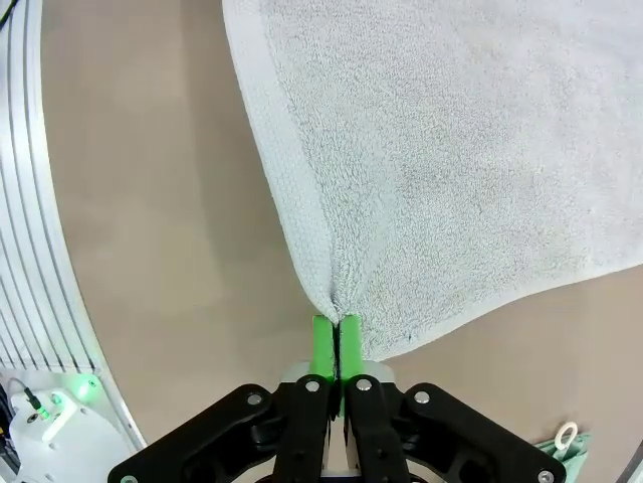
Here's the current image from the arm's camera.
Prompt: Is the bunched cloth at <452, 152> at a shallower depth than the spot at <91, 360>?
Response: Yes.

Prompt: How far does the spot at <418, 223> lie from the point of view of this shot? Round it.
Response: 0.18 metres.

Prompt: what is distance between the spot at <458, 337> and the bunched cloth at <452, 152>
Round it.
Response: 0.12 metres.

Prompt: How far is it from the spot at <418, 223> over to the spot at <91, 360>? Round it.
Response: 0.43 metres.

